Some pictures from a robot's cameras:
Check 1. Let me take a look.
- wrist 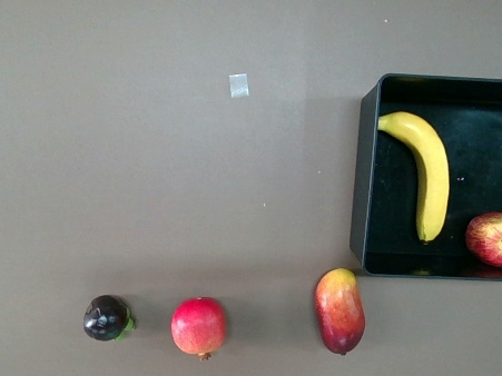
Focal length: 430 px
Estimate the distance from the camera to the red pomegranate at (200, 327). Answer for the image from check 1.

0.574 metres.

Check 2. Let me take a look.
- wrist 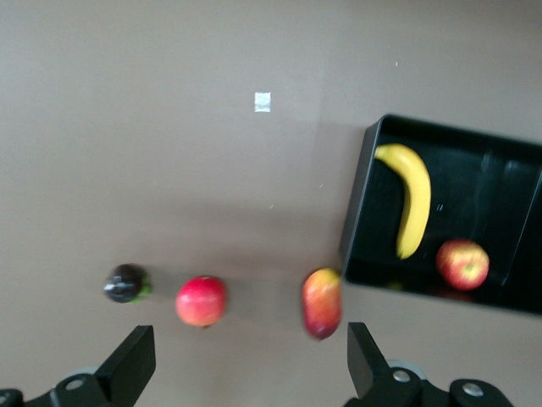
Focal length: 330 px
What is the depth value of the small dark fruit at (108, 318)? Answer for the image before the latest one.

0.590 metres.

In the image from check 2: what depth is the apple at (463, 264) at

0.502 metres.

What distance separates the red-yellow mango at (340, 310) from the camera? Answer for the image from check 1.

0.586 metres.

